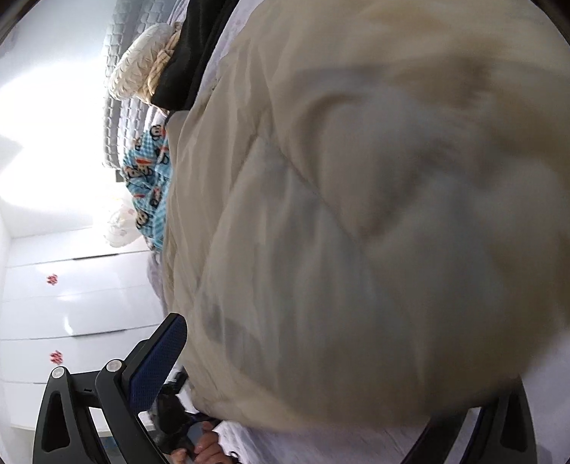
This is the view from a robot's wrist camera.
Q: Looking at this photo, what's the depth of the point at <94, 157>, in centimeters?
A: 128.5
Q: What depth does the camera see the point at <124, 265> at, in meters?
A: 1.767
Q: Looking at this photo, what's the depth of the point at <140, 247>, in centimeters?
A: 197.4
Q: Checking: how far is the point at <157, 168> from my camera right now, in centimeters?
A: 53.7
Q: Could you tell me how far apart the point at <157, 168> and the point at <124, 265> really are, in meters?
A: 1.733
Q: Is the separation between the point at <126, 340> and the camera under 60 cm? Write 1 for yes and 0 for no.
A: 0
